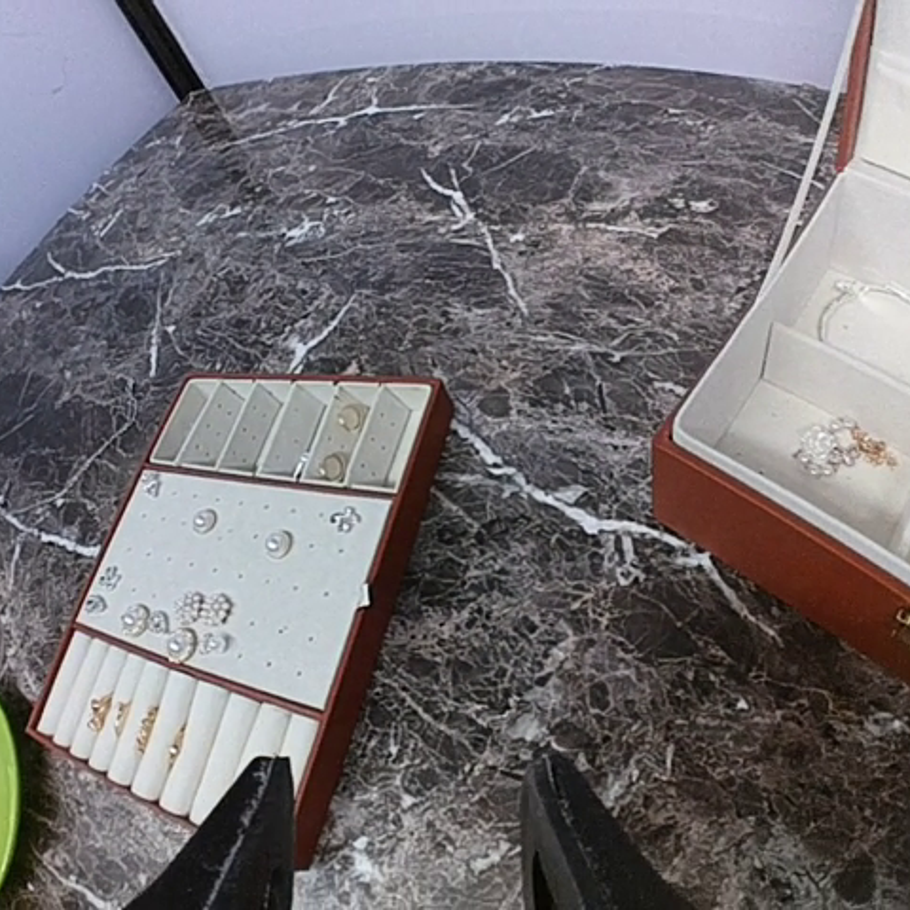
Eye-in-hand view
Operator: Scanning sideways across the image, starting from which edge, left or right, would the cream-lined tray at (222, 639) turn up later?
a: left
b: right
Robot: b: right
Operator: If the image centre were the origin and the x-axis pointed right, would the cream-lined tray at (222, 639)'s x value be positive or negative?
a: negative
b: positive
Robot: a: negative
